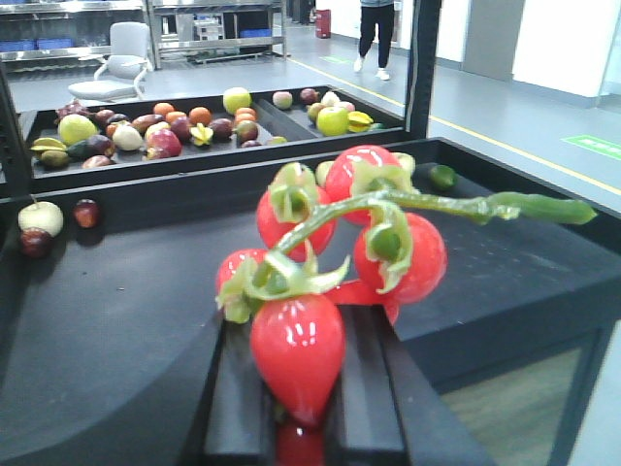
If the image is turned a quarter turn clockwise, does the green fruit at x=76, y=128 end up lower or higher than the glossy red fruit at x=298, y=332? Higher
Which of the glossy red fruit at x=298, y=332 or the green fruit at x=76, y=128 would be the wrong answer to 'which is bigger in real life?' The glossy red fruit
If the green fruit at x=76, y=128 and the glossy red fruit at x=298, y=332 swapped places, which one would move rightward in the picture, the green fruit at x=76, y=128 or the glossy red fruit at x=298, y=332? The green fruit
Would `dist(the glossy red fruit at x=298, y=332) > dist(the green fruit at x=76, y=128)` evaluate to true, with dist measured from the camera? No
Would placing the green fruit at x=76, y=128 require more free space than placing the glossy red fruit at x=298, y=332? Yes
